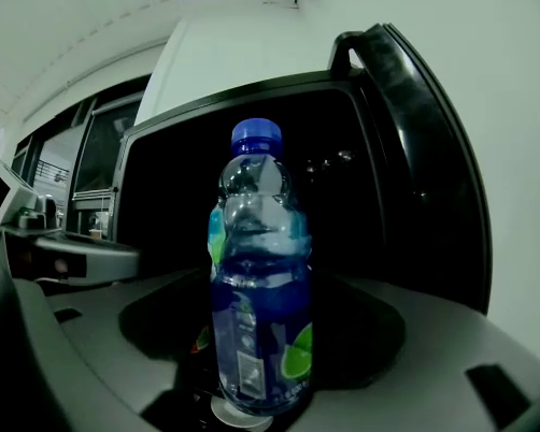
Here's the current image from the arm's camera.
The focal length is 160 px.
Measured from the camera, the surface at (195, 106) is 6 inches away.
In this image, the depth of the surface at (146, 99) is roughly 22 inches.
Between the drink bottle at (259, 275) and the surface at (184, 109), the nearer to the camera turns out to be the drink bottle at (259, 275).
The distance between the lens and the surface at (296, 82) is 5 inches.
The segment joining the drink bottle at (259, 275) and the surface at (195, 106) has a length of 8 inches.
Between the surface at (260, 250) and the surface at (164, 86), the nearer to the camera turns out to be the surface at (260, 250).
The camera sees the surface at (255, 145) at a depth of 4 inches.
